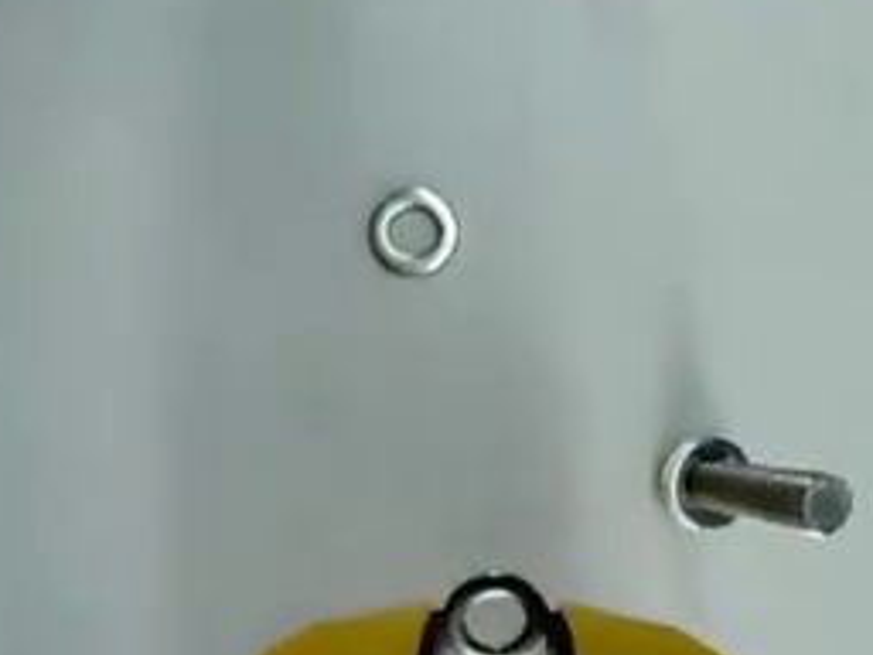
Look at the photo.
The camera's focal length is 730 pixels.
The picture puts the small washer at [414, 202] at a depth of 16 centimetres.
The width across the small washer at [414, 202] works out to 2 centimetres.
